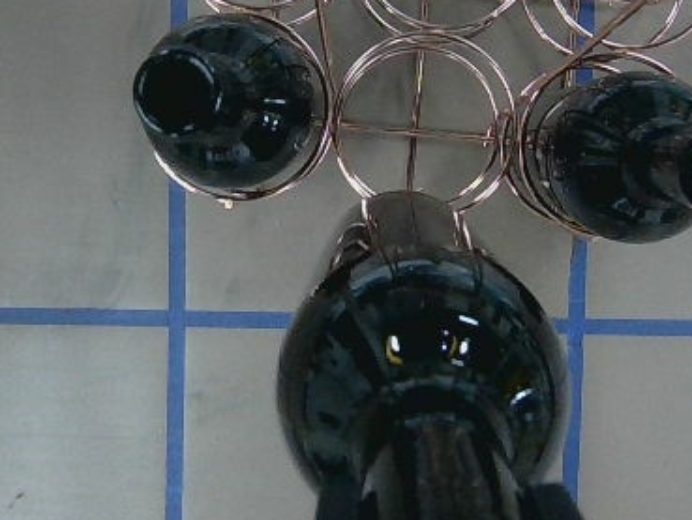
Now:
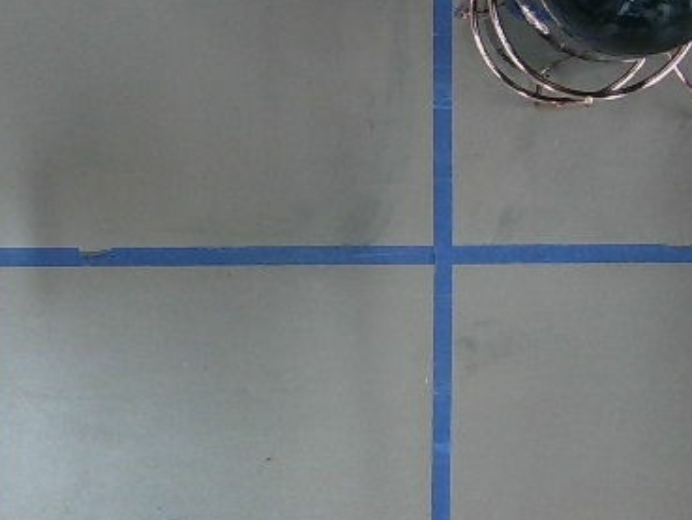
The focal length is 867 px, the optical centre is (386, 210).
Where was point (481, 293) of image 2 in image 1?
[210, 353]
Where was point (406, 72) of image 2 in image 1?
[145, 157]
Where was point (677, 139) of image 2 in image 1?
hidden
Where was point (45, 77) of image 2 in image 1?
out of view
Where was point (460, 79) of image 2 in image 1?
hidden
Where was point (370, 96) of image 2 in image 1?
[113, 177]
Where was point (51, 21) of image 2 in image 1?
out of view
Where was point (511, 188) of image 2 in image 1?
[237, 261]
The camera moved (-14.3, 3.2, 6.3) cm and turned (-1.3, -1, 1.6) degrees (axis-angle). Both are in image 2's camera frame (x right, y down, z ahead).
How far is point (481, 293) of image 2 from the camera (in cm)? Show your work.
In image 1: (210, 353)
Lens distortion: small
Corrected for the turn = (210, 353) rotated by (1.3, 1, -1.6) degrees = (230, 337)
Parallax in x = 230 - 481 = -251 px
Pixels from centre = 230 - 386 = -156 px
Depth = (focal length * move right - pixels from centre * move ahead) / parallax = (867 * (-14.3) - (-156) * 6.3) / (-251) = (-12398.1 - (-982.8)) / (-251) = -11415.3 / (-251) = 45.5 cm
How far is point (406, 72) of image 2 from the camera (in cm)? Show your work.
In image 1: (145, 157)
Lens distortion: small
Corrected for the turn = (145, 157) rotated by (1.3, 1, -1.6) degrees = (159, 144)
Parallax in x = 159 - 406 = -247 px
Pixels from centre = 159 - 386 = -227 px
Depth = (focal length * move right - pixels from centre * move ahead) / parallax = (867 * (-14.3) - (-227) * 6.3) / (-247) = (-12398.1 - (-1430.1)) / (-247) = -10968 / (-247) = 44.4 cm
